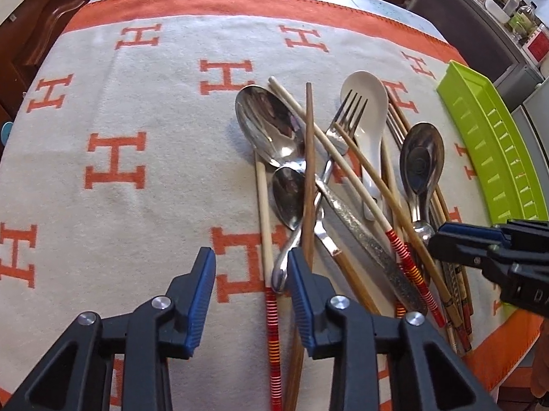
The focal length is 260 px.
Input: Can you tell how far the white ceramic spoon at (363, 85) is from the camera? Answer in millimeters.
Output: The depth is 186 millimeters.
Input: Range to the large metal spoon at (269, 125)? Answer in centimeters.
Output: That's 16.2 centimeters.
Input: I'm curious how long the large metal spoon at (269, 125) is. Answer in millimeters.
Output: It comes to about 61 millimeters.
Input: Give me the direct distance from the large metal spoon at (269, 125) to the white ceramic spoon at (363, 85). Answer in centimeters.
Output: About 9.5 centimeters apart.
